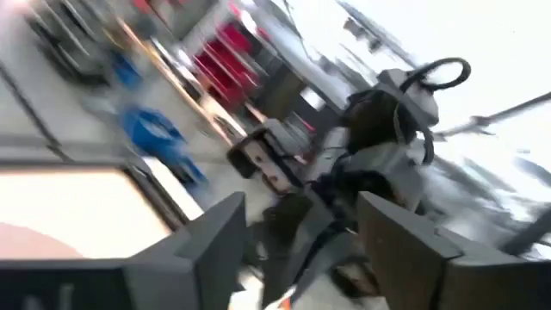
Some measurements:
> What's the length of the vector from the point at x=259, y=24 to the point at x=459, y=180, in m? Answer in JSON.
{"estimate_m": 4.22}
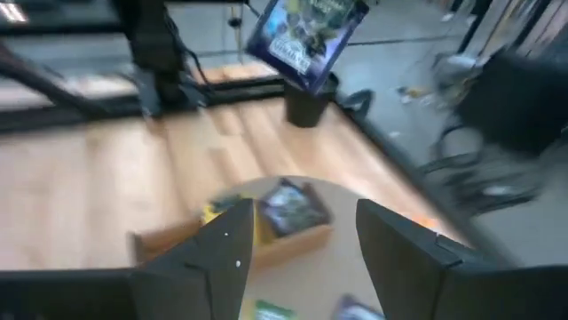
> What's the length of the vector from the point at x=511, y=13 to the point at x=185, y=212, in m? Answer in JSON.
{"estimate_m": 3.42}
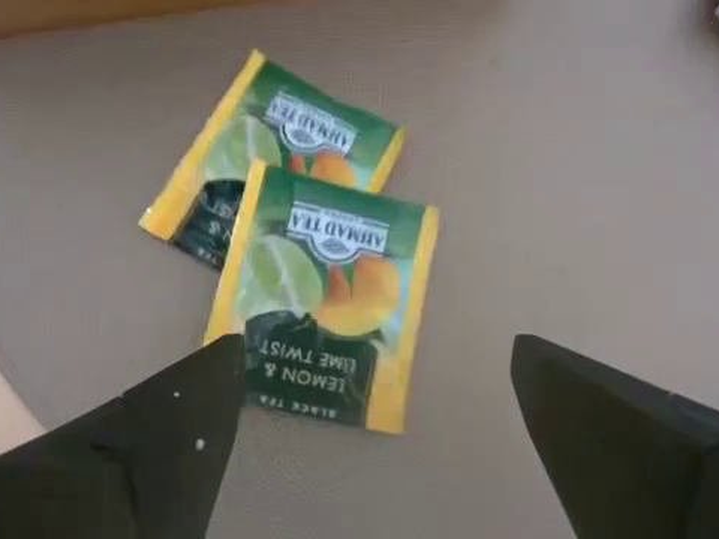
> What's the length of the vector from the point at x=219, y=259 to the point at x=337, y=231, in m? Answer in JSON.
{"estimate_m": 0.04}
